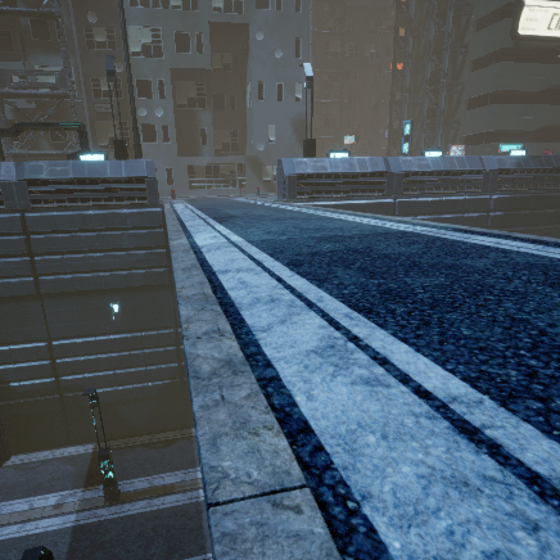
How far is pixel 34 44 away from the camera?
27.6 metres

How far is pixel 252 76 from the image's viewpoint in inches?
1298

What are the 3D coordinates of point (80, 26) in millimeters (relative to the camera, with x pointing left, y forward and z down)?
(13558, 29363, -16934)

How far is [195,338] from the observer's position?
7.27 feet

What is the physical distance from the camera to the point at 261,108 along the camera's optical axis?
33.6 m

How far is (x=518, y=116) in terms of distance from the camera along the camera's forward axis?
121 feet

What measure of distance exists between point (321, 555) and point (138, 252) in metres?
20.0

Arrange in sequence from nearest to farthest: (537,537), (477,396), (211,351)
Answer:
(537,537)
(477,396)
(211,351)

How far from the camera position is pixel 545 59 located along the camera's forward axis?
37905 millimetres

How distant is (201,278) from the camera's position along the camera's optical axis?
3682 mm

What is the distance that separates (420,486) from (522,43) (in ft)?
143

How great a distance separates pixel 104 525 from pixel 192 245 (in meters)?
15.2

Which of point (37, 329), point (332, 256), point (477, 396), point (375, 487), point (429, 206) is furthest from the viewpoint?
point (429, 206)

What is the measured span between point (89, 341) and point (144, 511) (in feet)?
27.6

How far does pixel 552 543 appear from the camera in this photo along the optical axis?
0.91 metres

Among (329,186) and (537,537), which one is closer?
(537,537)

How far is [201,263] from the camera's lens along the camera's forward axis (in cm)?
461

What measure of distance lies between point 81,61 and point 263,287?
3323 cm

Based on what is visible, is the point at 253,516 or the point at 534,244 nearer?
the point at 253,516

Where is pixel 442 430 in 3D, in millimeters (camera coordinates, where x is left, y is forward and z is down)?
(-550, 1363, 517)

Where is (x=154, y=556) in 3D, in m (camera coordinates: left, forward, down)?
(4.62, 14.03, 10.20)

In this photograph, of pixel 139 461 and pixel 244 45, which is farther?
pixel 244 45

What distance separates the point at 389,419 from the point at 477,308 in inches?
62.4
